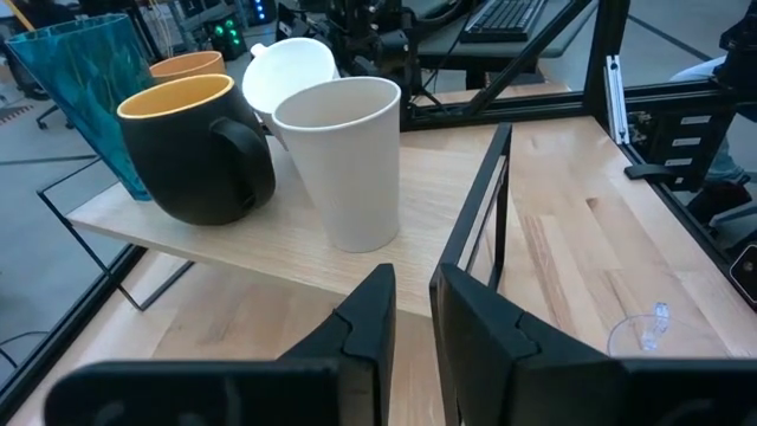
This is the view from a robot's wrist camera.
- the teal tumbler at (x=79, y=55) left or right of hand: Left.
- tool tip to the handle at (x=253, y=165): 7.9 in.
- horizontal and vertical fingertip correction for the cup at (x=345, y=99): Left 1.4 in / up 1.6 in.
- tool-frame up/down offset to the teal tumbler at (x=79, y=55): Up 2.9 in.
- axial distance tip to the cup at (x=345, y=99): 7.3 in.
